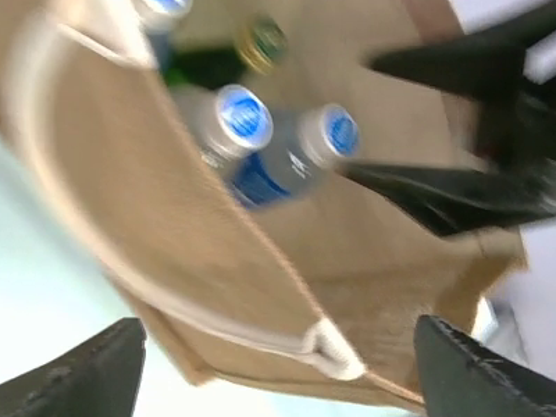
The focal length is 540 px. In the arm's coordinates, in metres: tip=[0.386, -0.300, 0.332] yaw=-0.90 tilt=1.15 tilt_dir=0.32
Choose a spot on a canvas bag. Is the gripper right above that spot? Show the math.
Canvas bag: pixel (302, 295)
Going straight down, the gripper lands at: (26, 337)
Offset right in the picture ≈ 0.066 m
Offset up in the picture ≈ 0.016 m
Picture right, in the arm's axes = (cos(yaw), sin(yaw)) = (cos(-0.90), sin(-0.90)) = (0.622, -0.783)
Picture up, in the arm's axes = (-sin(yaw), cos(yaw)) = (0.783, 0.622)
Move = offset right · picture right + offset up · picture up = 0.066 · (0.622, -0.783) + 0.016 · (0.783, 0.622) = (0.054, -0.042) m
Goal = tip + move = (0.386, -0.300) + (0.054, -0.042) = (0.440, -0.342) m
Distance to move = √(0.054² + (-0.042)²) = 0.068 m
Lined up (within 0.02 m)? 0.068 ≥ 0.02, so no
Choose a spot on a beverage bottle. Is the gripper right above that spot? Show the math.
Beverage bottle: pixel (228, 121)
Going straight down, the gripper lands at: (26, 337)
Offset right in the picture ≈ 0.050 m
Offset up in the picture ≈ 0.110 m
Picture right, in the arm's axes = (cos(yaw), sin(yaw)) = (cos(-0.90), sin(-0.90)) = (0.622, -0.783)
Picture up, in the arm's axes = (-sin(yaw), cos(yaw)) = (0.783, 0.622)
Move = offset right · picture right + offset up · picture up = 0.050 · (0.622, -0.783) + 0.110 · (0.783, 0.622) = (0.117, 0.029) m
Goal = tip + move = (0.386, -0.300) + (0.117, 0.029) = (0.503, -0.271) m
Distance to move = √(0.117² + 0.029²) = 0.121 m
Lined up (within 0.02 m)? 0.121 ≥ 0.02, so no
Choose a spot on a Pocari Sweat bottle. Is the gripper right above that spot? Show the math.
Pocari Sweat bottle: pixel (312, 142)
Going straight down, the gripper lands at: (26, 337)
Offset right in the picture ≈ 0.115 m
Offset up in the picture ≈ 0.116 m
Picture right, in the arm's axes = (cos(yaw), sin(yaw)) = (cos(-0.90), sin(-0.90)) = (0.622, -0.783)
Picture up, in the arm's axes = (-sin(yaw), cos(yaw)) = (0.783, 0.622)
Move = offset right · picture right + offset up · picture up = 0.115 · (0.622, -0.783) + 0.116 · (0.783, 0.622) = (0.162, -0.018) m
Goal = tip + move = (0.386, -0.300) + (0.162, -0.018) = (0.548, -0.318) m
Distance to move = √(0.162² + (-0.018)²) = 0.163 m
Lined up (within 0.02 m)? 0.163 ≥ 0.02, so no
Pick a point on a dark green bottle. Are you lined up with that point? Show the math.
Dark green bottle: pixel (213, 68)
Going straight down, the gripper lands at: (26, 337)
Offset right in the picture ≈ 0.071 m
Offset up in the picture ≈ 0.170 m
Picture right, in the arm's axes = (cos(yaw), sin(yaw)) = (cos(-0.90), sin(-0.90)) = (0.622, -0.783)
Picture up, in the arm's axes = (-sin(yaw), cos(yaw)) = (0.783, 0.622)
Move = offset right · picture right + offset up · picture up = 0.071 · (0.622, -0.783) + 0.170 · (0.783, 0.622) = (0.177, 0.050) m
Goal = tip + move = (0.386, -0.300) + (0.177, 0.050) = (0.563, -0.250) m
Distance to move = √(0.177² + 0.050²) = 0.184 m
Lined up (within 0.02 m)? 0.184 ≥ 0.02, so no
